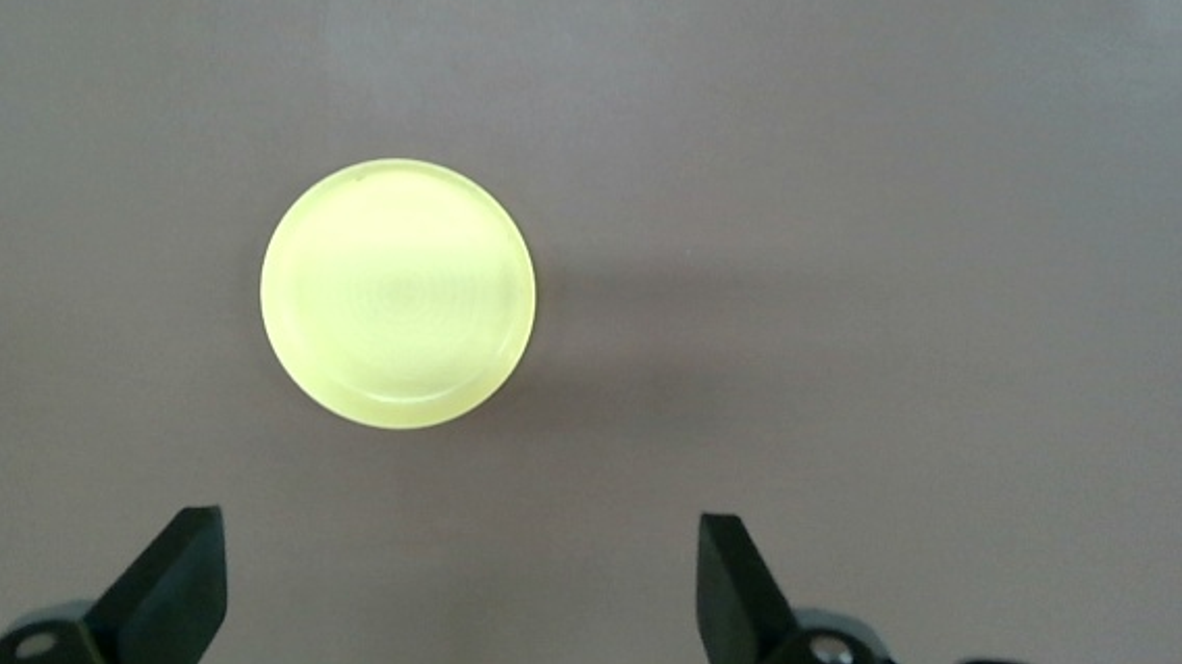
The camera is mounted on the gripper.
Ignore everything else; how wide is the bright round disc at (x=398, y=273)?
7.3 inches

